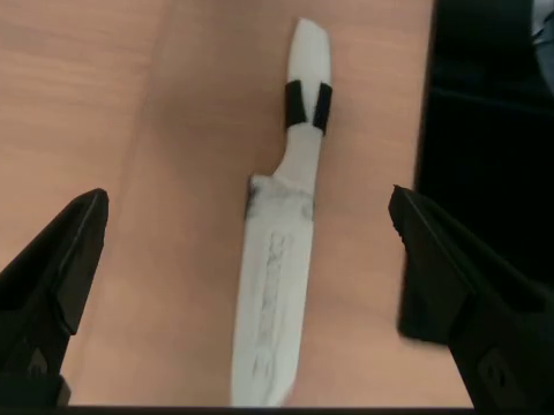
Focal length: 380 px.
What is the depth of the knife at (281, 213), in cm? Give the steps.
True size: about 4.5 cm
Edges: (246, 209), (313, 218)
Apparent size = sqrt((313 - 246)^2 + (218 - 209)^2) = 68 px
Distance from the camera = focal length * true size / apparent size = 380 * 4.5 / 68 = 25.1 cm
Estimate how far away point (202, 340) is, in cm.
24.8
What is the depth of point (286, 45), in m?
0.292
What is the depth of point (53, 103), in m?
0.281
